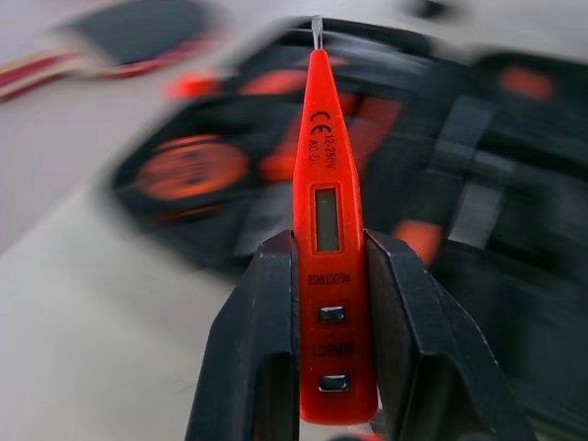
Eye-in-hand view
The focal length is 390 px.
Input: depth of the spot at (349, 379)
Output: Roughly 0.079 m.
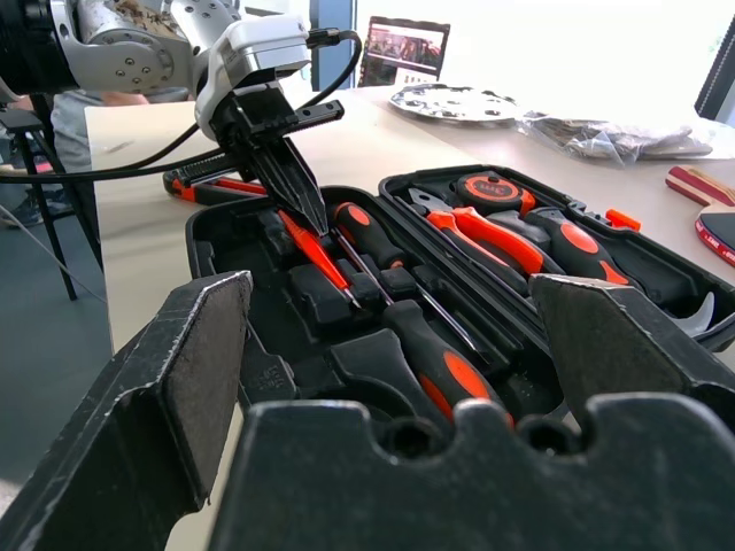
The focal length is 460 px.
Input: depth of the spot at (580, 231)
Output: Roughly 0.322 m.
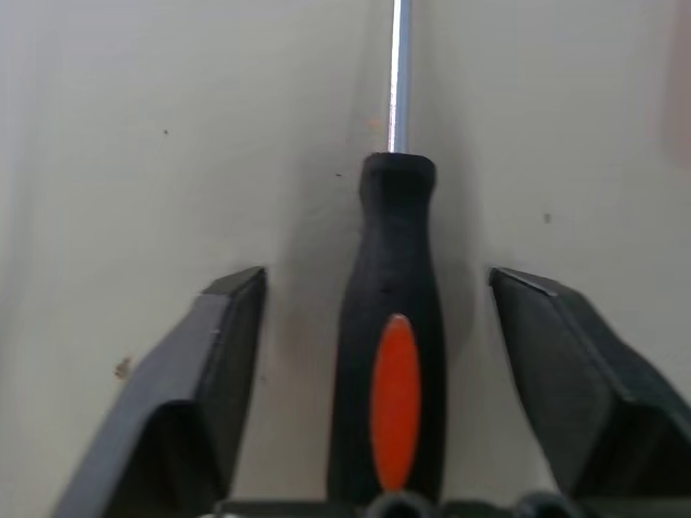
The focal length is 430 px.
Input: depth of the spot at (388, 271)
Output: Roughly 0.087 m.
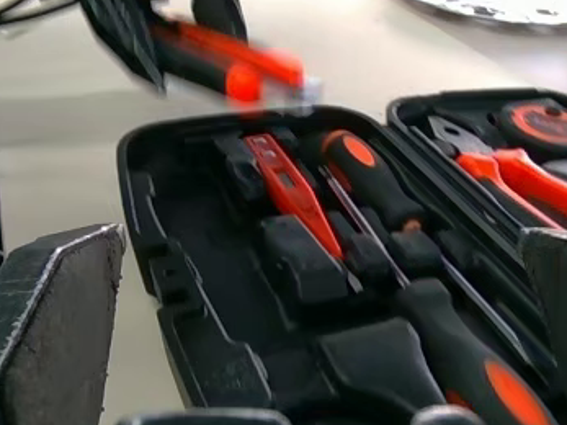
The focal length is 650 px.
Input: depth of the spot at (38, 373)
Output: Roughly 0.065 m.
